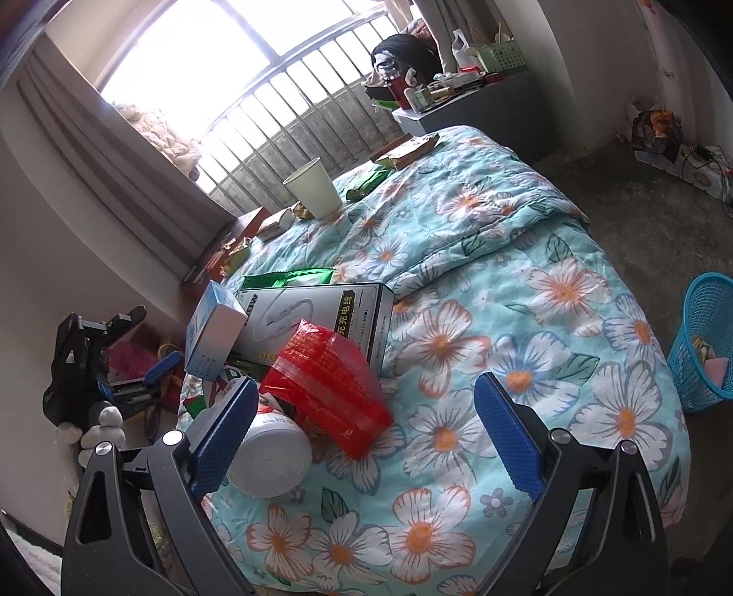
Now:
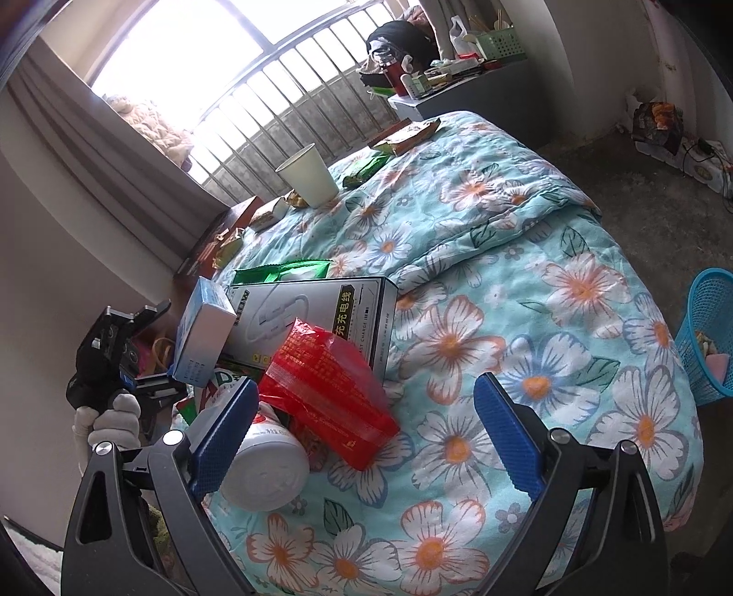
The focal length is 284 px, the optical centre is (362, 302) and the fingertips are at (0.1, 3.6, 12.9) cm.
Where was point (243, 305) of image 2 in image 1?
[252, 308]
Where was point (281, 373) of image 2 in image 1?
[287, 366]
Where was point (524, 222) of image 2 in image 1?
[512, 231]
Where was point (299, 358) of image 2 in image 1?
[303, 353]
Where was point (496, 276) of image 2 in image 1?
[484, 281]
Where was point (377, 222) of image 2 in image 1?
[377, 233]
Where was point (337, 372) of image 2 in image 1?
[338, 366]
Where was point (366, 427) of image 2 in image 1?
[363, 417]
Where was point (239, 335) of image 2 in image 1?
[247, 335]
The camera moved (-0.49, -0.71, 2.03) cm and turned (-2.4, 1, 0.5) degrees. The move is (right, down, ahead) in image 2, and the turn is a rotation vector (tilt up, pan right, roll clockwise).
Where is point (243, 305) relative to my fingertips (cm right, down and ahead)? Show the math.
In image 1: (252, 308)
Lens distortion: small
Corrected for the turn = (252, 308) rotated by (2.4, -1, -0.5) degrees = (246, 297)
Shift in y = 297 − 305 = -8 px, too small to triangulate
Depth by eye ≈ 24.9 cm
Right of the camera ≈ -11.1 cm
Down from the camera ≈ 0.2 cm
From the fingertips = (right, down, depth) − fingertips = (-11.1, 0.2, 24.9) − (0.1, 3.6, 12.9) = (-11.2, -3.4, 12.0) cm
Between the fingers? no
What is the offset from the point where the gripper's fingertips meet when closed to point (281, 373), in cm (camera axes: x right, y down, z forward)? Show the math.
In image 1: (287, 366)
Lens distortion: too large to triangulate
Depth by eye ≈ 16.9 cm
Right of the camera ≈ -5.1 cm
Down from the camera ≈ 4.4 cm
From the fingertips = (right, down, depth) − fingertips = (-5.1, 4.4, 16.9) − (0.1, 3.6, 12.9) = (-5.2, 0.8, 4.0) cm
Between the fingers? no
